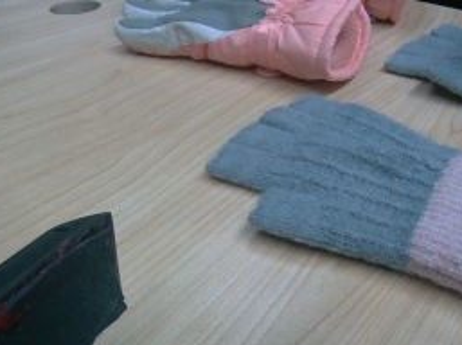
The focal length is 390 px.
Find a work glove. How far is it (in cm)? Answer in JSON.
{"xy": [301, 38], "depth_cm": 24.3}
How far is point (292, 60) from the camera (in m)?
0.251
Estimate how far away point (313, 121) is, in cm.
21.3
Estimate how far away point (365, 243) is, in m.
0.151
